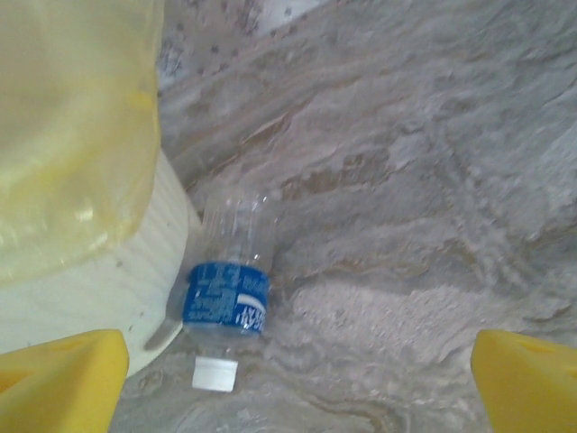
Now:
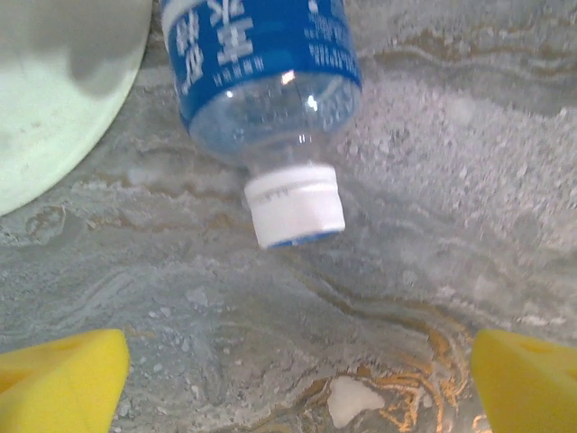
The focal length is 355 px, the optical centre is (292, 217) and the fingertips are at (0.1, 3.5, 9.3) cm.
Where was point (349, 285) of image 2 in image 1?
[325, 395]
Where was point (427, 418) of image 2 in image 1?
out of view
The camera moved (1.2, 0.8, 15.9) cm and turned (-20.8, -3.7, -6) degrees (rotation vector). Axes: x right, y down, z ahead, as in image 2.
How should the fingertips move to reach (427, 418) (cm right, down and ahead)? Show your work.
Match in image 1: out of view, so can't triangulate
Depth by eye ≈ 13.4 cm
Right of the camera ≈ 5.2 cm
Down from the camera ≈ 7.7 cm
Offset = (right, down, depth) − fingertips = (5.2, 7.7, 13.4) − (0.1, 3.5, 9.3) = (5.1, 4.2, 4.1) cm
If I closed now, would that point be between the fingertips? no
